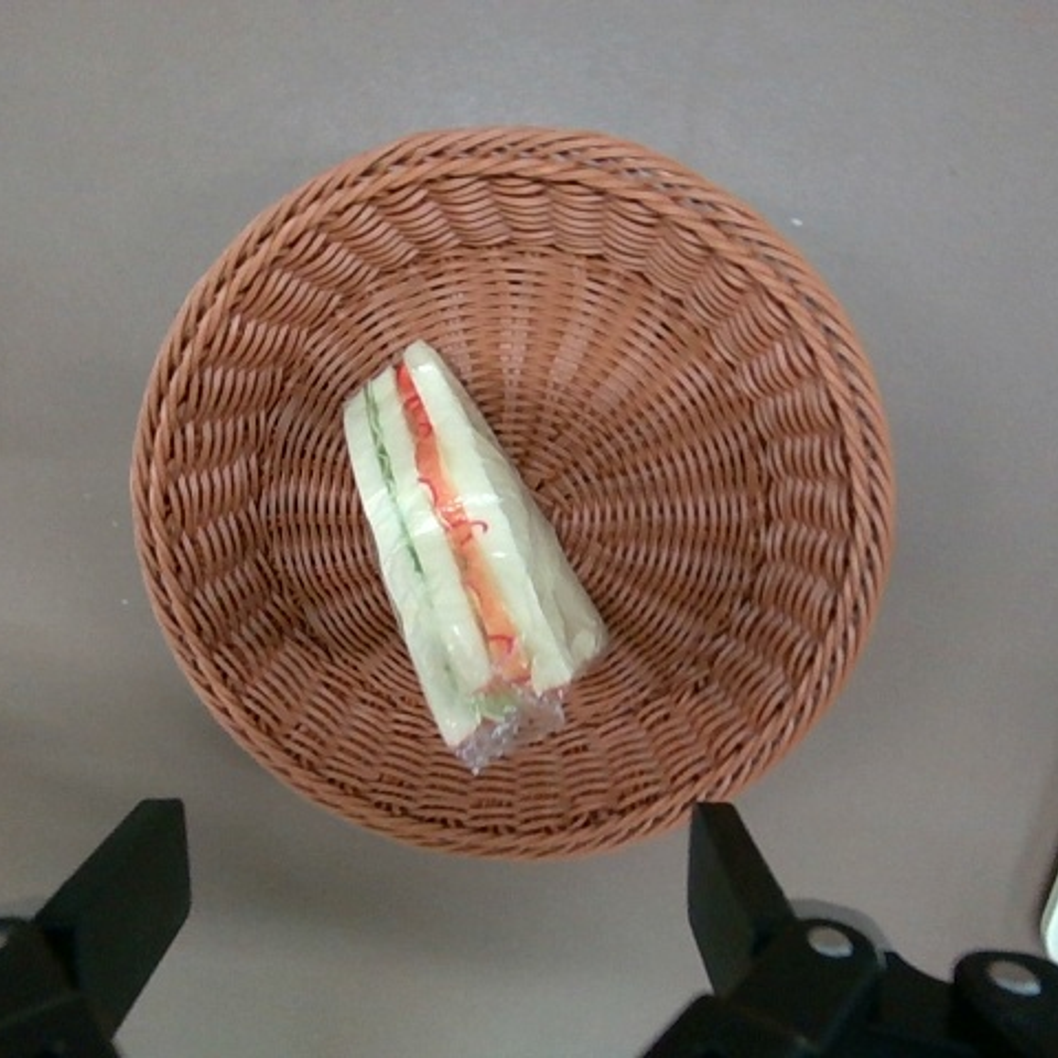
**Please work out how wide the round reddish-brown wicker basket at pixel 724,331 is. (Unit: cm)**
28.8 cm

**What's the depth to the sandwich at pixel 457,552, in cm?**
29.1 cm

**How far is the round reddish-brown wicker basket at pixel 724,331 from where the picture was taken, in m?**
0.336 m

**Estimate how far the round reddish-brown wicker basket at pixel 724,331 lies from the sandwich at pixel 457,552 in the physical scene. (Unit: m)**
0.141 m

